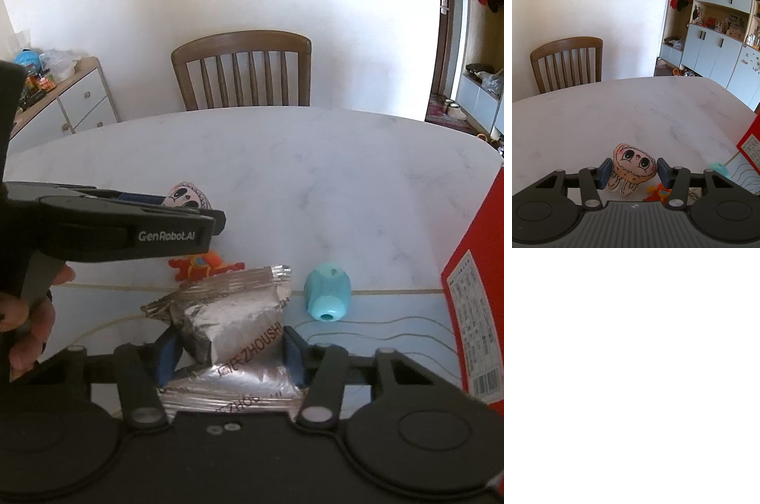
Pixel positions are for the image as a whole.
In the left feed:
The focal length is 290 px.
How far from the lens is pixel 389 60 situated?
79.2 centimetres

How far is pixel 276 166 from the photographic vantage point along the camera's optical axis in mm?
284

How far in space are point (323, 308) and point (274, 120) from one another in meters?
0.271

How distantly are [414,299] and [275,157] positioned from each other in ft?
0.644

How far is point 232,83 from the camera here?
2.867 ft

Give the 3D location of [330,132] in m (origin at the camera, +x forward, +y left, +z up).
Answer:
(0.321, -0.097, 0.145)

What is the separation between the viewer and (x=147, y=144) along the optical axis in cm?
34.3

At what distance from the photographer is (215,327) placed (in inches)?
4.61

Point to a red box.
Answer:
[488,294]

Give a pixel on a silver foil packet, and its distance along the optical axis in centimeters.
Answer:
[227, 314], 12.1 centimeters

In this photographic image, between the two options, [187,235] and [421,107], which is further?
[421,107]

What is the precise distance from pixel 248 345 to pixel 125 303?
12.4 centimetres

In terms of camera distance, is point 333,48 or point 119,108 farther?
point 119,108

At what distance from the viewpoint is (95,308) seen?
0.653 ft

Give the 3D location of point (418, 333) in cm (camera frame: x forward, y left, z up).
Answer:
(16.7, -11.4, -5.4)

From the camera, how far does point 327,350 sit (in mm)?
92

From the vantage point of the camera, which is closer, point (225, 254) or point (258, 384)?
point (258, 384)

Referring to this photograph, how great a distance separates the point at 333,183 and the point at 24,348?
0.898ft

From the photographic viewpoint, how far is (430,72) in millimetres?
785
